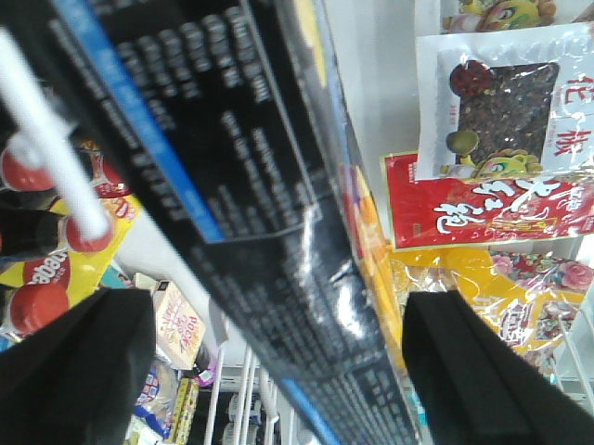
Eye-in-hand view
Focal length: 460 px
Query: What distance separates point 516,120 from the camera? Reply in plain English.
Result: It's 0.334 m away.
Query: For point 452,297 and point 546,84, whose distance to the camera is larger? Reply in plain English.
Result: That would be point 546,84.
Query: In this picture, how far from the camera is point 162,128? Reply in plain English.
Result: I'd say 0.069 m.
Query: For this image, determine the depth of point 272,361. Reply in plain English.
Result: Maybe 0.109 m.
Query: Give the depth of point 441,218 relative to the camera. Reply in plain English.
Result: Looks like 0.494 m.
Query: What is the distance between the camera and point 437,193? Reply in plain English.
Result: Somewhere near 0.472 m.
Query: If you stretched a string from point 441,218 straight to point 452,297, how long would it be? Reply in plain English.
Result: Best guess: 0.408 m.
